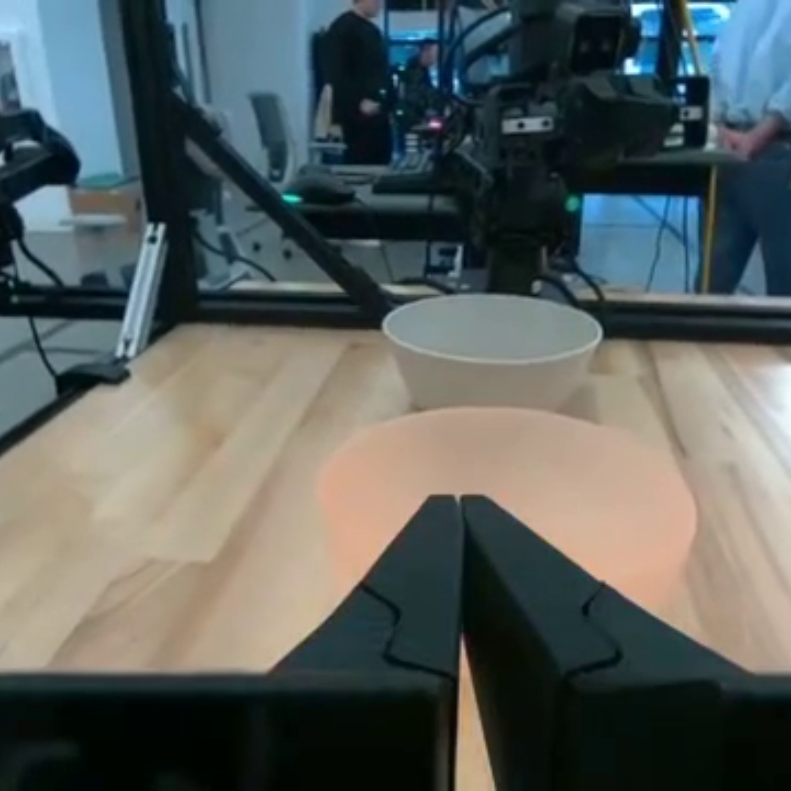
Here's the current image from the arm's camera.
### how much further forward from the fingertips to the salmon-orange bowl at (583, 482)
23.9cm

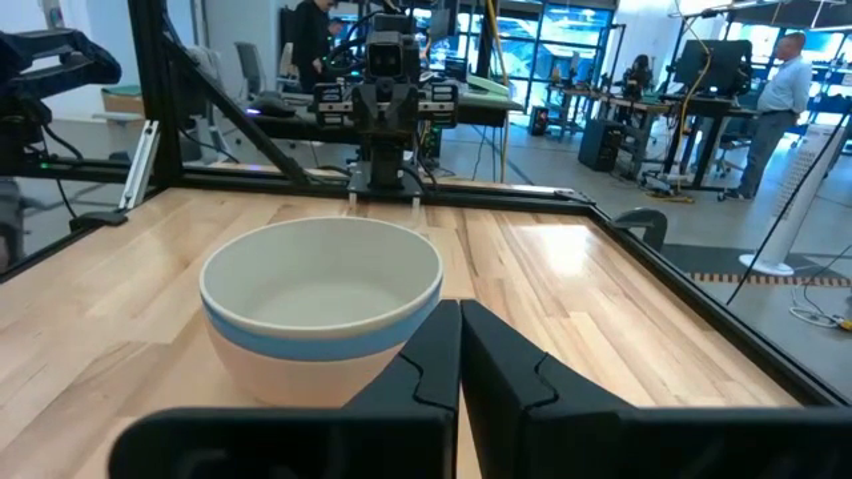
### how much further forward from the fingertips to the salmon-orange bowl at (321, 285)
25.5cm

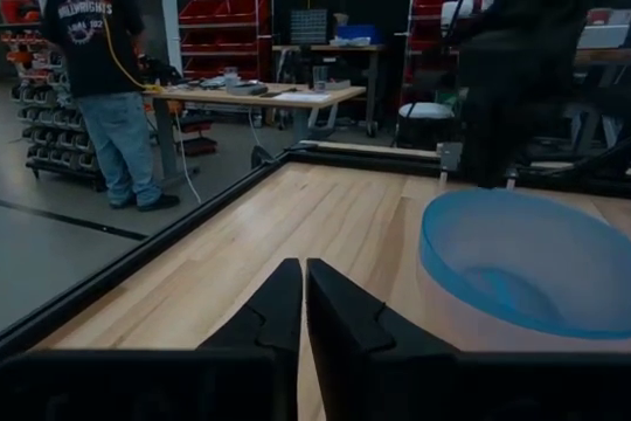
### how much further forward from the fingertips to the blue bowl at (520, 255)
23.6cm

